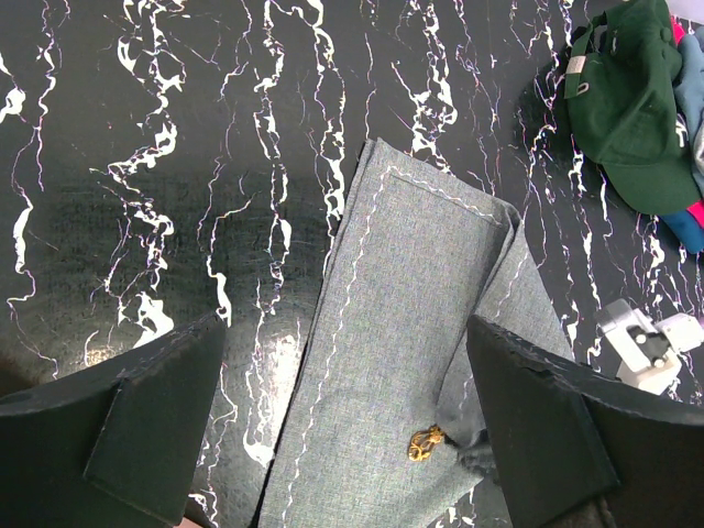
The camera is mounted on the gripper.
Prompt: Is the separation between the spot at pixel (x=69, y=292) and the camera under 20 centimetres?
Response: No

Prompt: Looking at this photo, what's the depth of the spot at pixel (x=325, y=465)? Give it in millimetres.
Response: 373 millimetres

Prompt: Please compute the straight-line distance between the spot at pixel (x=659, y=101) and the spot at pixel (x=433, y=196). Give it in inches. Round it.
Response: 10 inches

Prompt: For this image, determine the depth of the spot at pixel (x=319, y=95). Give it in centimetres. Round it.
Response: 41 centimetres

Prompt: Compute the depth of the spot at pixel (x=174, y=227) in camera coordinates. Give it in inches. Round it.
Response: 14 inches

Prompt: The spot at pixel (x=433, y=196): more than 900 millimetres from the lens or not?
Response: No

